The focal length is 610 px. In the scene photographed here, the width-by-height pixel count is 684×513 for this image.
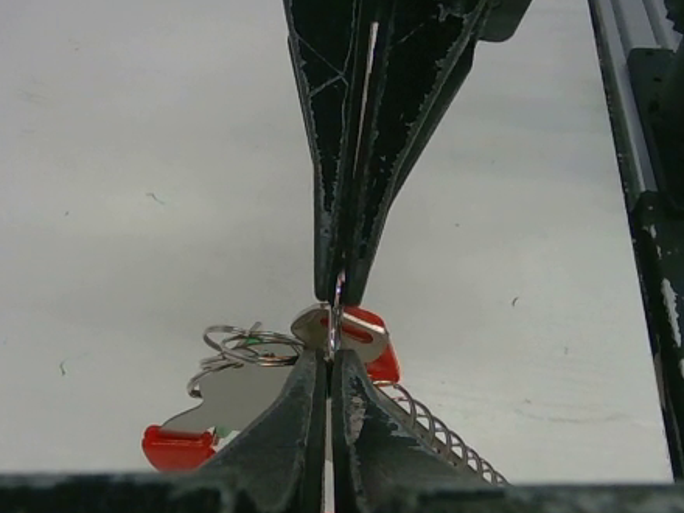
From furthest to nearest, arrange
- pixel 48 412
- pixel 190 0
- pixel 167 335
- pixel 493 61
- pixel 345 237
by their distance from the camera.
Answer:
1. pixel 190 0
2. pixel 493 61
3. pixel 167 335
4. pixel 48 412
5. pixel 345 237

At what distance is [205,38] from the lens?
0.558 meters

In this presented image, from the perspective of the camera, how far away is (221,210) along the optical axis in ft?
1.307

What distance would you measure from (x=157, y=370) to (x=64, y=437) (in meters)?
0.054

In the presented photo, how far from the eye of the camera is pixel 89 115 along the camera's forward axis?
479 millimetres

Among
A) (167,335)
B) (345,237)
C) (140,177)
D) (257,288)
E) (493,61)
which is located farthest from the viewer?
(493,61)

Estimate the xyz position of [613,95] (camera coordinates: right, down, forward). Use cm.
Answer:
(21.8, -12.9, 49.1)

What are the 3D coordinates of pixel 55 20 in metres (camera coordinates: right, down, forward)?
(-0.277, -0.227, 0.590)

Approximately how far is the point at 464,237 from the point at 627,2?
14.13 inches

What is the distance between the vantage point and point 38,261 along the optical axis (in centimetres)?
37.0

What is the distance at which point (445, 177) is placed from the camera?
0.417 metres

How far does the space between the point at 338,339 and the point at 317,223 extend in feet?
0.097

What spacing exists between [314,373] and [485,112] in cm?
38.9

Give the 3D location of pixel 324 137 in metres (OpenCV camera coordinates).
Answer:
(-0.004, -0.024, 0.125)

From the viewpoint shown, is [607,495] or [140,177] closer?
[607,495]

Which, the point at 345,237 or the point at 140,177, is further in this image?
the point at 140,177

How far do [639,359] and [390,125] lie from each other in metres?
0.254

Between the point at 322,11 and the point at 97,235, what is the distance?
31.6 centimetres

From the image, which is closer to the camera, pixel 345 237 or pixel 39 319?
pixel 345 237

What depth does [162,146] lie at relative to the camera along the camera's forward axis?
447 millimetres

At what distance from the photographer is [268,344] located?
0.490ft

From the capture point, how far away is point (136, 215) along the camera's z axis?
1.305 ft

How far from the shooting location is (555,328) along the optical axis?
329 millimetres
